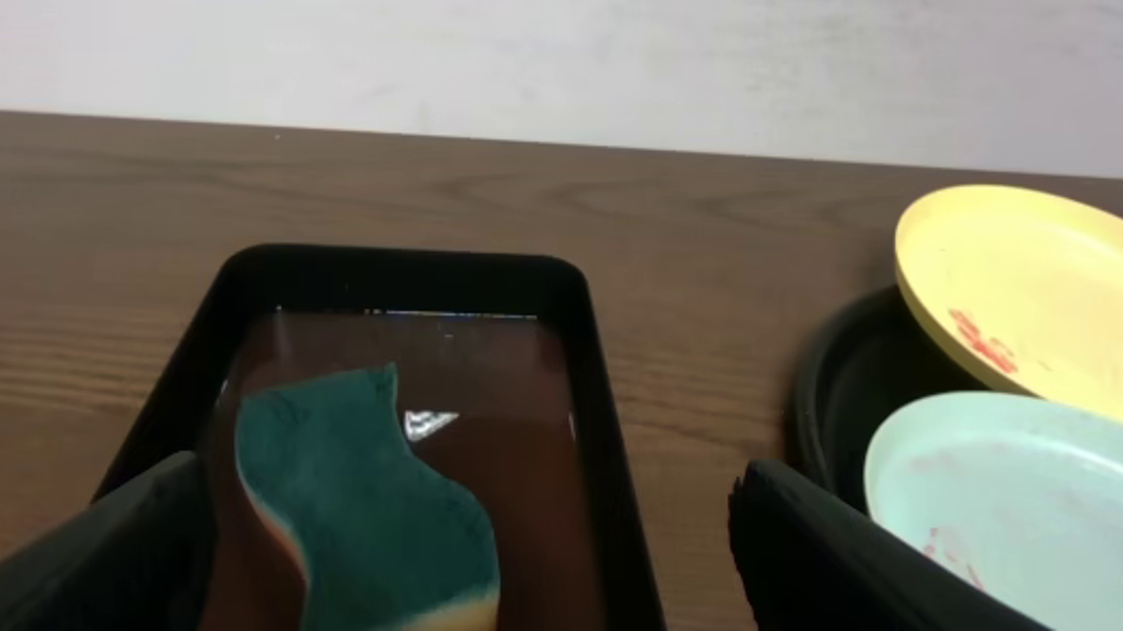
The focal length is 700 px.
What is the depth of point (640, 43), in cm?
55.4
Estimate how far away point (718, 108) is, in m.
0.583
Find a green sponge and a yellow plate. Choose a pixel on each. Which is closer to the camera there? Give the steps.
Green sponge: at (381, 531), depth: about 24.1 cm
Yellow plate: at (1025, 267), depth: about 41.2 cm
Comparison: 24.1 < 41.2
Closer: green sponge
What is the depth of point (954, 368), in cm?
36.6
